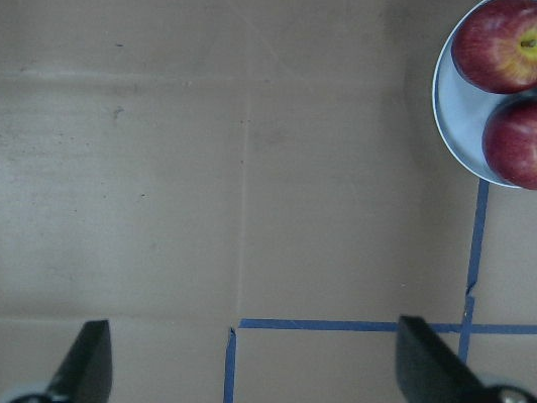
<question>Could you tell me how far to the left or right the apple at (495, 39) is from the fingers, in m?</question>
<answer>0.200 metres right</answer>
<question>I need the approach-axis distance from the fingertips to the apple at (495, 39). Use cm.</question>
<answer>21.4 centimetres</answer>
